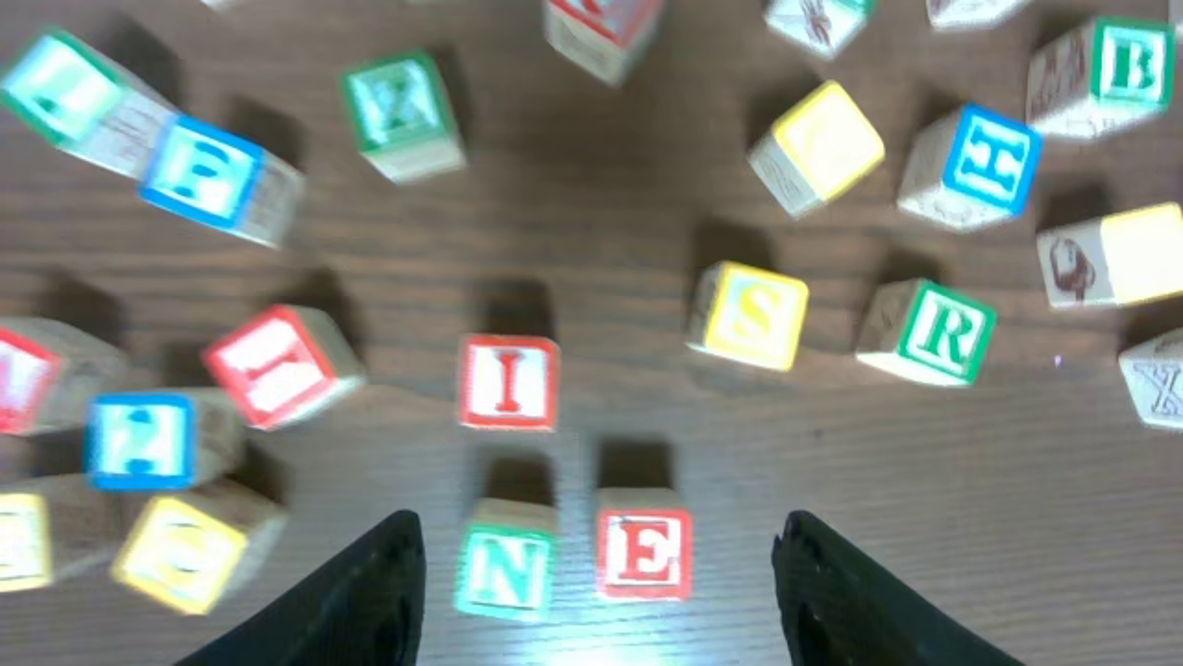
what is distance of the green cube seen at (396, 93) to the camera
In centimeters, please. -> 19.5 cm.
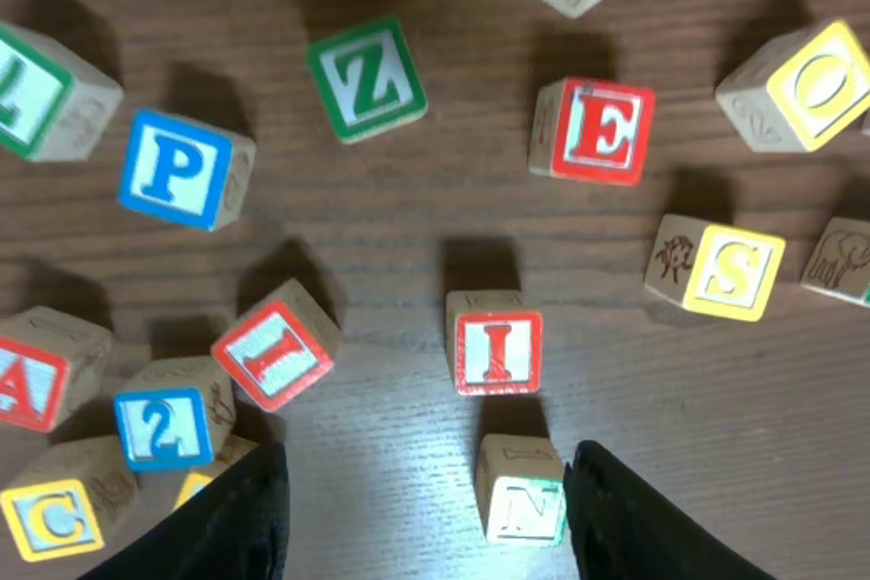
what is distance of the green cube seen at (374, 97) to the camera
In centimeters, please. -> 16.4 cm.
